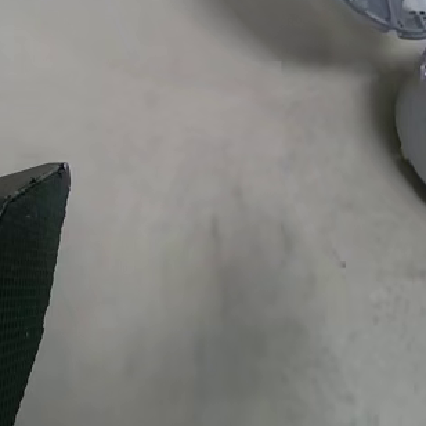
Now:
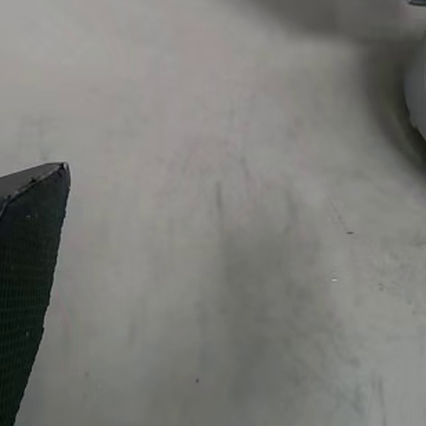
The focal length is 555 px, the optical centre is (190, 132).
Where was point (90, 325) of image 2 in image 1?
[85, 361]
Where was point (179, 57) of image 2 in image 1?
[174, 88]
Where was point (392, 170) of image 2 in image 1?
[385, 202]
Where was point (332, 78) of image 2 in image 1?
[325, 109]
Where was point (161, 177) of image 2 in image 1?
[156, 209]
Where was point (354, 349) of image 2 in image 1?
[349, 384]
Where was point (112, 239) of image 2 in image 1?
[107, 273]
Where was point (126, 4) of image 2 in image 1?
[122, 36]
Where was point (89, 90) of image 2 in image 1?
[85, 121]
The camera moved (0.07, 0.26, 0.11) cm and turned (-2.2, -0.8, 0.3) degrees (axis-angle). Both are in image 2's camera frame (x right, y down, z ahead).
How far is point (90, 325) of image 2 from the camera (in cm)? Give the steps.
Same point in image 1: (85, 361)
Lens distortion: small
Corrected for the turn = (85, 361) rotated by (2.2, 0.8, -0.3) degrees = (96, 336)
Parallax in y = 336 - 325 = 11 px
Pixels from centre = 336 - 132 = 204 px
Depth = (focal length × move down - pixels from centre × move ahead) / parallax = (555 × 0.26 - 204 × 0.11) / 11 = (144.3 - 22.44) / 11 = 121.86 / 11 = 11.1 cm
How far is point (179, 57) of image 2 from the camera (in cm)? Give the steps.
Same point in image 1: (174, 88)
Lens distortion: small
Corrected for the turn = (174, 88) rotated by (2.2, 0.8, -0.3) degrees = (181, 67)
Parallax in y = 67 - 57 = 10 px
Pixels from centre = 67 - 132 = -65 px
Depth = (focal length × move down - pixels from centre × move ahead) / parallax = (555 × 0.26 - (-65) × 0.11) / 10 = (144.3 - (-7.15)) / 10 = 151.45 / 10 = 15.1 cm
